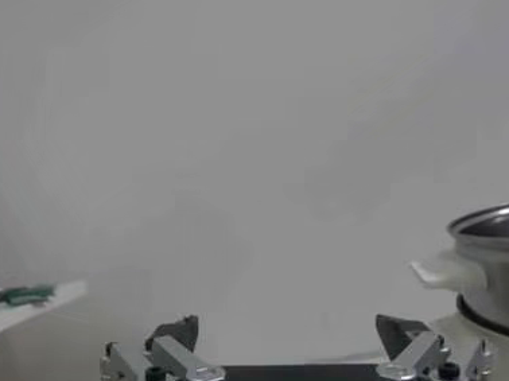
the handle estimated length (centimeters): 6.4
